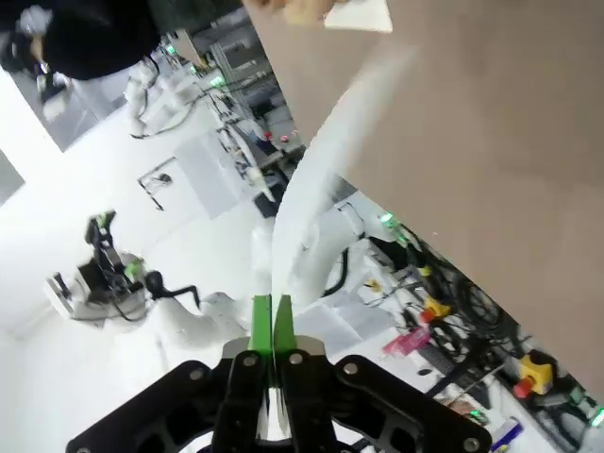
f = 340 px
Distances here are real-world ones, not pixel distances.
Point x=295, y=385 and point x=316, y=58 are 55.3 centimetres apart.
The depth of point x=334, y=377 is 10.1 centimetres.
Comparing point x=295, y=385 and point x=316, y=58, the smaller distance from the camera belongs to point x=295, y=385.
